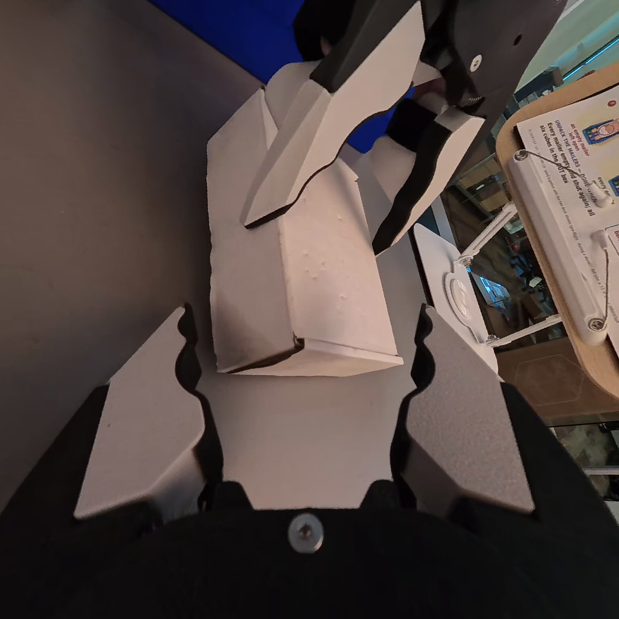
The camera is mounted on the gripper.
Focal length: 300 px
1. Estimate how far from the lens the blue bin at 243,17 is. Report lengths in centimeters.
25.4cm
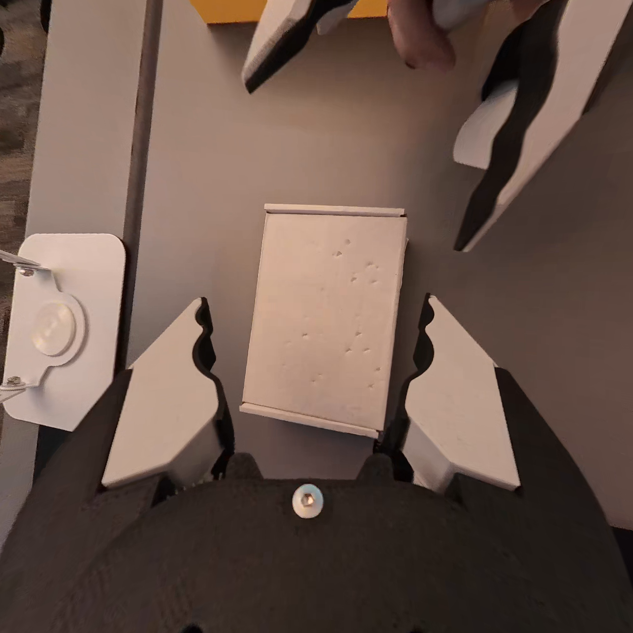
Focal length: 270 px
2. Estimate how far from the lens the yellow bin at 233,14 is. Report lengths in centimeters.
26.7cm
